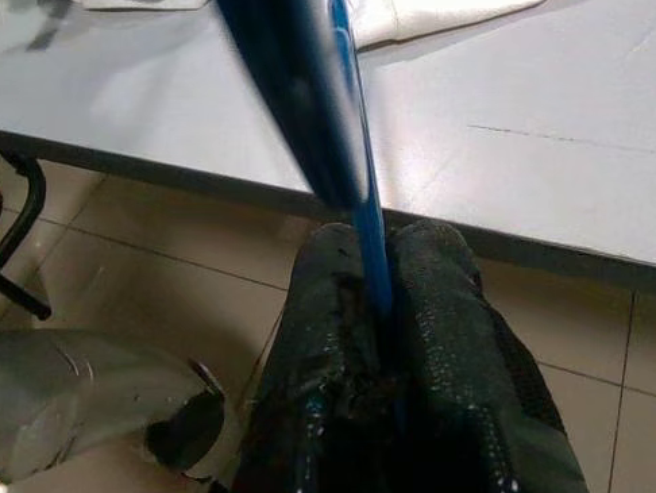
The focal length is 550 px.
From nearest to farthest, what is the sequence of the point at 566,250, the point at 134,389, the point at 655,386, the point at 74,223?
1. the point at 566,250
2. the point at 134,389
3. the point at 655,386
4. the point at 74,223

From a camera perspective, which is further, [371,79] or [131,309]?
[131,309]

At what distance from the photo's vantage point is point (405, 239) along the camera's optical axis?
0.262ft

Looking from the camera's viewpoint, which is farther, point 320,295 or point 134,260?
point 134,260

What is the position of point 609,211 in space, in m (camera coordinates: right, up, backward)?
(0.083, 0.010, -0.156)

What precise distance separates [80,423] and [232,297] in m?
0.470

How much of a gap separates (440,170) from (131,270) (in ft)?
2.891

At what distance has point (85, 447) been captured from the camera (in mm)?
463

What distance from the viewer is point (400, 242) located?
8.0cm

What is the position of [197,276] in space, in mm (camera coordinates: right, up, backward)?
(-222, -50, -942)

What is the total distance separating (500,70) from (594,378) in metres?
0.747

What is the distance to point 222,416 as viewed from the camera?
27.65 inches

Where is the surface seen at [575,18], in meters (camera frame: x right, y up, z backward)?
(0.094, 0.087, -0.197)

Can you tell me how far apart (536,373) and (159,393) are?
535 mm

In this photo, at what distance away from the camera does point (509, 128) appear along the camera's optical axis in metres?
0.176

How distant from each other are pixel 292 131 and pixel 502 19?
0.583 ft

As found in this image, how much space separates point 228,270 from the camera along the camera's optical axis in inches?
37.05

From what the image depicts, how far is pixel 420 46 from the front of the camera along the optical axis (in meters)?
0.198

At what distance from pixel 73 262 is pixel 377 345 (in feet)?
3.382

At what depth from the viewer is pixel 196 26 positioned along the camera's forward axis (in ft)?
0.813

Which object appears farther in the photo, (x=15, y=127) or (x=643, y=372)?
(x=643, y=372)

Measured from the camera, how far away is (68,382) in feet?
1.424

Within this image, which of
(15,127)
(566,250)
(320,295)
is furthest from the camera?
(15,127)
